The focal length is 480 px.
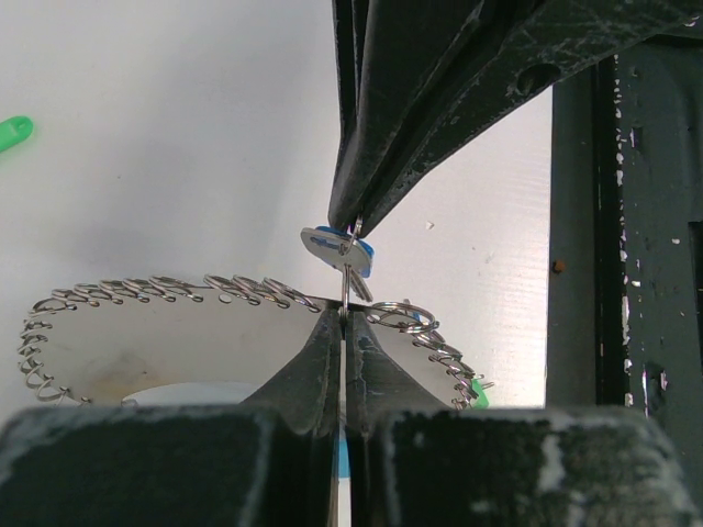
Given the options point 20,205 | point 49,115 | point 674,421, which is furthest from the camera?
point 49,115

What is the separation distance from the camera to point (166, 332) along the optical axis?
0.171 meters

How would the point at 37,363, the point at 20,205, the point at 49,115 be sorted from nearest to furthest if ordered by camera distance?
the point at 37,363
the point at 20,205
the point at 49,115

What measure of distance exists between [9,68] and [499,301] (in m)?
0.354

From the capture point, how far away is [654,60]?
32.2cm

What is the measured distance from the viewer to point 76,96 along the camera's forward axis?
0.311 metres

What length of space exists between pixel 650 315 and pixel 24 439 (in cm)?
29.3

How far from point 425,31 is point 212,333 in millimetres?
123

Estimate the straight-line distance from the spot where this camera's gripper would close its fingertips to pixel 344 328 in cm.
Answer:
1.9

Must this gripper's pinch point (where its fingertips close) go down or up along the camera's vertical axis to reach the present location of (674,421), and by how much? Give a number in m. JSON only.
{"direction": "down", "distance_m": 0.061}

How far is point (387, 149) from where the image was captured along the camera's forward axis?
119 millimetres

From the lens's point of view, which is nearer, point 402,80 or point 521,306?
point 402,80

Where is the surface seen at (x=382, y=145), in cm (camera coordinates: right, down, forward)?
(0.8, -2.9, 11.8)

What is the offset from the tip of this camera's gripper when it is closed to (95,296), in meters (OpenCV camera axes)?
(-0.087, -0.007, 0.014)

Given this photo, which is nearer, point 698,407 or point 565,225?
point 698,407

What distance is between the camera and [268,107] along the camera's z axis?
30.8 centimetres

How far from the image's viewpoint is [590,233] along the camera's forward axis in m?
0.293

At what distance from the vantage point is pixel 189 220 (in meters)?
0.278

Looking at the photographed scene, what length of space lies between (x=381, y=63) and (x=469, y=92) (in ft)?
0.064

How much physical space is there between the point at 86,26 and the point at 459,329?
0.328 m

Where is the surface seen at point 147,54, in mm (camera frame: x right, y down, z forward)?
(-140, -144, 324)

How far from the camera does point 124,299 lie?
0.162 meters

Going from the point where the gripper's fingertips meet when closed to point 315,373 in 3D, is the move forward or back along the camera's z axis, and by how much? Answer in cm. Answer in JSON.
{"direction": "back", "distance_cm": 5.6}

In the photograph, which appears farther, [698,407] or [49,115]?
[49,115]

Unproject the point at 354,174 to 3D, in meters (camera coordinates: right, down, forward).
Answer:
(0.001, -0.024, 0.129)

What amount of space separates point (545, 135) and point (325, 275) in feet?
0.551

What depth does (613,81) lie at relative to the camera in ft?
1.042
